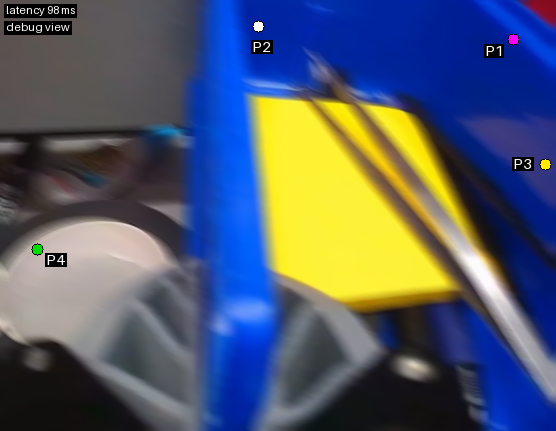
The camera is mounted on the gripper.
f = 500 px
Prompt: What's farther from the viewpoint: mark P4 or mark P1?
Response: Mark P4.

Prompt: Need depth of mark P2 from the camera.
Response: 20.3 centimetres.

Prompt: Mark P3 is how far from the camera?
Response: 14.3 centimetres.

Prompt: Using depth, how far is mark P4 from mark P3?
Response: 21.3 centimetres.

